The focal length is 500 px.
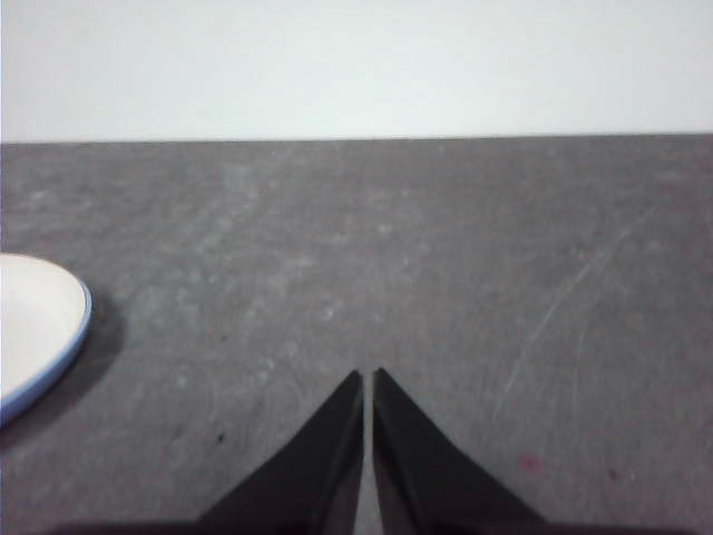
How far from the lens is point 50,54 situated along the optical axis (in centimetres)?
68.2

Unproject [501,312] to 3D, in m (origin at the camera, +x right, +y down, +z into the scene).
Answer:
(0.095, 0.033, 0.352)

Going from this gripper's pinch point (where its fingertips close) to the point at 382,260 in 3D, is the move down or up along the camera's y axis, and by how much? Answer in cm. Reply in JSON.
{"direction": "up", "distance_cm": 3.5}

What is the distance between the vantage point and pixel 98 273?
422 millimetres

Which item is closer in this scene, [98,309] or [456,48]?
[98,309]

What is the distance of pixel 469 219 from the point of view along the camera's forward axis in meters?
0.478

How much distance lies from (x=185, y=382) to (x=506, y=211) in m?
0.331

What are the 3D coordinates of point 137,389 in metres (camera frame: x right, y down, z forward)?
(-0.136, 0.074, 0.301)

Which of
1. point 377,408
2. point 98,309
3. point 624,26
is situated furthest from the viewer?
point 624,26

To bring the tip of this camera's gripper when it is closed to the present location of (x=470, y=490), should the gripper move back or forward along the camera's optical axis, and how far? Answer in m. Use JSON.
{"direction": "back", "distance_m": 0.050}

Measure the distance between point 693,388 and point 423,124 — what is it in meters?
0.492

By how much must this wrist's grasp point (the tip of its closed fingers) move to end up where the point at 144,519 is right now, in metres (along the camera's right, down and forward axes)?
(-0.101, 0.086, 0.106)

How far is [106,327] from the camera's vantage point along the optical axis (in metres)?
0.357

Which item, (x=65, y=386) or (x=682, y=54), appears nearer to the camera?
(x=65, y=386)

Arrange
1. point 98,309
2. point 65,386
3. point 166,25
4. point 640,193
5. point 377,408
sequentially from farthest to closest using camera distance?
point 166,25 → point 640,193 → point 98,309 → point 65,386 → point 377,408

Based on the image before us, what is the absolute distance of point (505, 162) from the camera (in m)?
0.600

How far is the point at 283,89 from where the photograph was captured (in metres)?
0.680

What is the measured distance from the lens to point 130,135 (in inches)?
28.88

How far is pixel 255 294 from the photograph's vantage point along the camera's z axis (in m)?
0.383

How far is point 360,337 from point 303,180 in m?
0.296

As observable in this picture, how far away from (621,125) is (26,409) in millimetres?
706

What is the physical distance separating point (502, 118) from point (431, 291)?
39.1cm

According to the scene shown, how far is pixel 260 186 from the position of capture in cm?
57.1

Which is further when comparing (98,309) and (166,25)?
(166,25)

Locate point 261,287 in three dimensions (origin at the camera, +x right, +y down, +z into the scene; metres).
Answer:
(-0.081, 0.016, 0.392)

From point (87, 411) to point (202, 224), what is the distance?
23.9 cm

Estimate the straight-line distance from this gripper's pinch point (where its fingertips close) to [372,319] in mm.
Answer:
227
